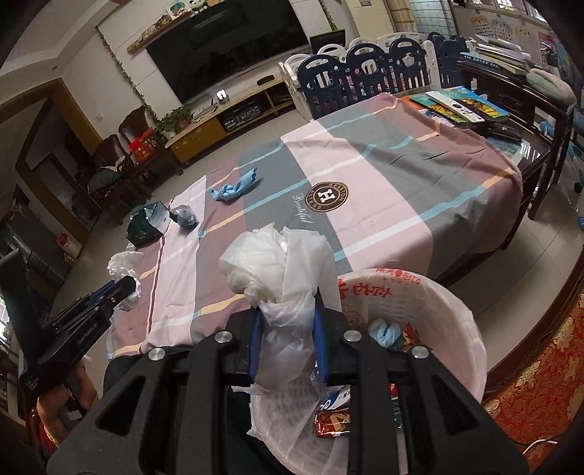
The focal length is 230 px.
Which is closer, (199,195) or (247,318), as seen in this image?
(247,318)

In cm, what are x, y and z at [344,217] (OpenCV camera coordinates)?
(9.1, -3.2, 36.2)

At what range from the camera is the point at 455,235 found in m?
0.282

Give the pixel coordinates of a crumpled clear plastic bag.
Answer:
(281,270)

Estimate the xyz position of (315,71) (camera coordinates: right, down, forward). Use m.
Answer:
(0.181, -1.132, 1.223)

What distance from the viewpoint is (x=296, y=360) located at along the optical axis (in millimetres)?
103

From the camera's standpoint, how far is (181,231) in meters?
0.547

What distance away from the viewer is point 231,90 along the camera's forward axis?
2.188 metres

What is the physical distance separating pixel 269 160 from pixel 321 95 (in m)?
1.151

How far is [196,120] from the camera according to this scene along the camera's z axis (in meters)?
2.080

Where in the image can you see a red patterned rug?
(540, 384)

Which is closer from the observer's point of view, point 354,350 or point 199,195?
point 354,350

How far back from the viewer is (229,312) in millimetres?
329

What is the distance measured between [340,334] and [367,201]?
1.051 feet

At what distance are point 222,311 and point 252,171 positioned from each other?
1.083 ft

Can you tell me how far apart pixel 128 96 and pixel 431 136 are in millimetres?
3148

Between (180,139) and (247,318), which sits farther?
(180,139)

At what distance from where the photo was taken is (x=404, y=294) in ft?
0.871

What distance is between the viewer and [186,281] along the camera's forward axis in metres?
0.418

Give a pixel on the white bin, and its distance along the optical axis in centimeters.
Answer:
[456,314], 19.3 centimeters

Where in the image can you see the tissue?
[122, 265]
